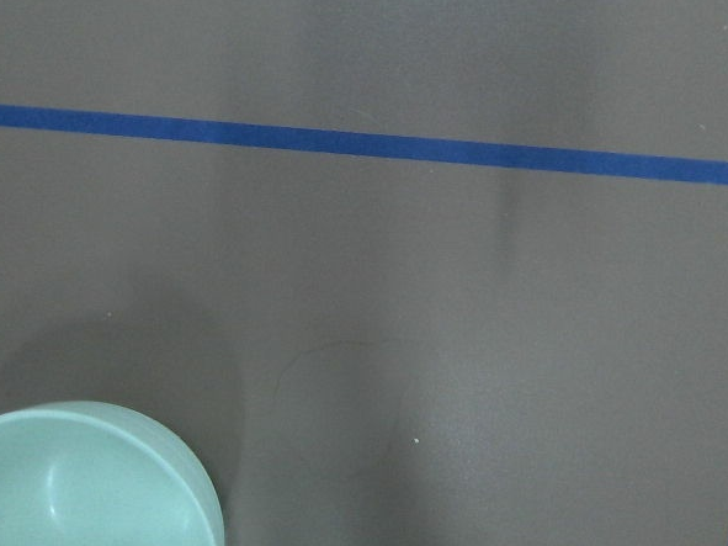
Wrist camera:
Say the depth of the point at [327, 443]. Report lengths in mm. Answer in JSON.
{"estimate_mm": 281}

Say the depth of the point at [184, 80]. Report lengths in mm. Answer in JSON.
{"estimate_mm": 259}

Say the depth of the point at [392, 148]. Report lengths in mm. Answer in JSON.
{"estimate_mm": 258}

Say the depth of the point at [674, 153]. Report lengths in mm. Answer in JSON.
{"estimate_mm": 251}

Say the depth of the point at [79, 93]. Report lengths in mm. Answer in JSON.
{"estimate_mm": 263}

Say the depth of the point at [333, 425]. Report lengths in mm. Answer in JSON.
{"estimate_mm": 279}

